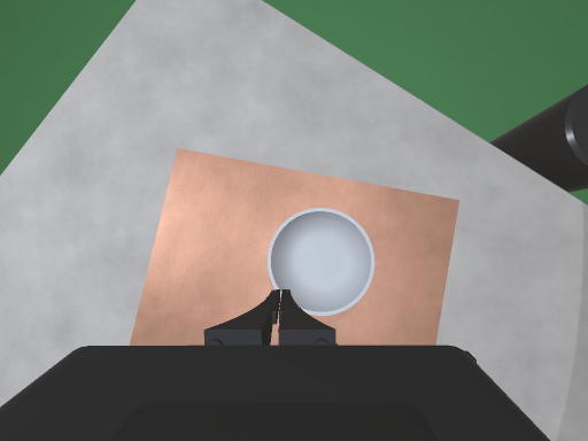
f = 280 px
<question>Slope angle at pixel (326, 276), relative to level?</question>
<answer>0°</answer>
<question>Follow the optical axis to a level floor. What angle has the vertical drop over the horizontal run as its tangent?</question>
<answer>83°</answer>
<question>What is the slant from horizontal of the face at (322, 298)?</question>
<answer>44°</answer>
